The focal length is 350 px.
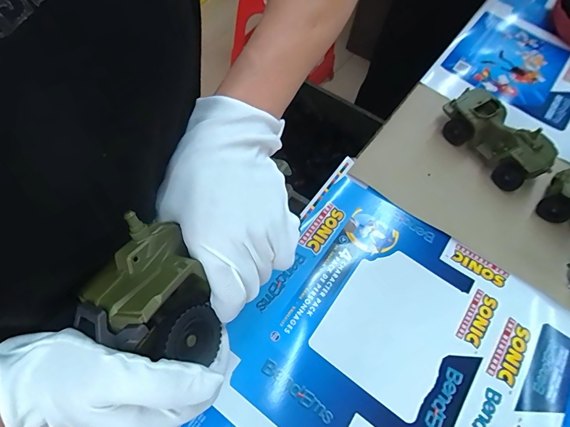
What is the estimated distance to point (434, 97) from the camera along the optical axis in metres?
0.686

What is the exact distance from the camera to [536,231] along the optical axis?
22.92 inches

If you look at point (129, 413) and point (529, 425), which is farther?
point (529, 425)

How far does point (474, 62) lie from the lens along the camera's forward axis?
0.748 meters

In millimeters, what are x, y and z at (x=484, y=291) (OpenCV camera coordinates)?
(279, 109, 513)

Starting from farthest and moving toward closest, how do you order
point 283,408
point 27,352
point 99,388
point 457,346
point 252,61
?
point 457,346 > point 283,408 > point 252,61 > point 27,352 > point 99,388

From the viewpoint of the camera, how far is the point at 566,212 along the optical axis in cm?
56.1

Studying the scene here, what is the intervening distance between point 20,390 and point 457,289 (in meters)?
0.509

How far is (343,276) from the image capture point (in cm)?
50.4

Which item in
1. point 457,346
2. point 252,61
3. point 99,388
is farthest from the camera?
point 457,346

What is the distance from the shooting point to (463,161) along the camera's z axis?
63.4 centimetres

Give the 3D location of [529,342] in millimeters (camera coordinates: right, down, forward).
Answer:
(324, 172, 487)

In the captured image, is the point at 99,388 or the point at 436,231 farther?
the point at 436,231

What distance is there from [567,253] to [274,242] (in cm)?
54.5

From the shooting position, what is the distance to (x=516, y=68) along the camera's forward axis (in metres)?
0.752

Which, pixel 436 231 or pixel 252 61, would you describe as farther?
pixel 436 231

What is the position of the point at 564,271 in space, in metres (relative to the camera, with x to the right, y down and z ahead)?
(0.419, 0.088, 0.554)

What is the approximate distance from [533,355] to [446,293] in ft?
0.413

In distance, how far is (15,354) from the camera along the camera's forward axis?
0.624ft

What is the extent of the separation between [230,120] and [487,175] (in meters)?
0.545

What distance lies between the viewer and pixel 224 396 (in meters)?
0.418

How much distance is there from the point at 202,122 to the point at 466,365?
17.88 inches

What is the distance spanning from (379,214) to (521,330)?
9.48 inches
